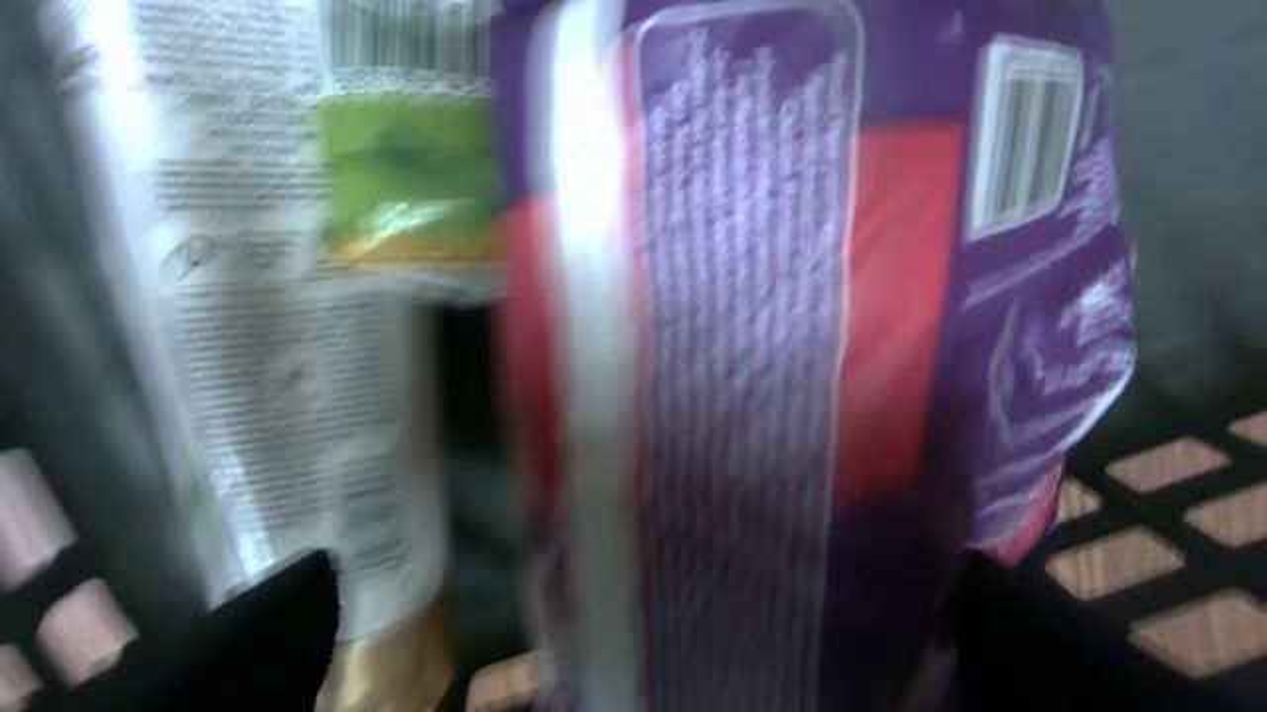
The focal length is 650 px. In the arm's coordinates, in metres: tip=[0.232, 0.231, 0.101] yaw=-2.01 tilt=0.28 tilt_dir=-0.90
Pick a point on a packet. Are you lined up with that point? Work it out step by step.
Packet: at (820, 349)
Going straight down, the gripper lands at: (629, 584)
Error right in the picture ≈ 0.017 m
Error up in the picture ≈ 0.040 m
Picture right, in the arm's axes = (cos(yaw), sin(yaw)) = (cos(-2.01), sin(-2.01)) = (-0.425, -0.905)
Picture up, in the arm's axes = (-sin(yaw), cos(yaw)) = (0.905, -0.425)
Move = error right · picture right + error up · picture up = 0.017 · (-0.425, -0.905) + 0.040 · (0.905, -0.425) = (0.029, -0.032) m
New position = tip + move = (0.232, 0.231) + (0.029, -0.032) = (0.261, 0.199) m
Distance to move = √(0.029² + (-0.032)²) = 0.043 m
Lined up (within 0.02 m)? 0.043 ≥ 0.02, so no
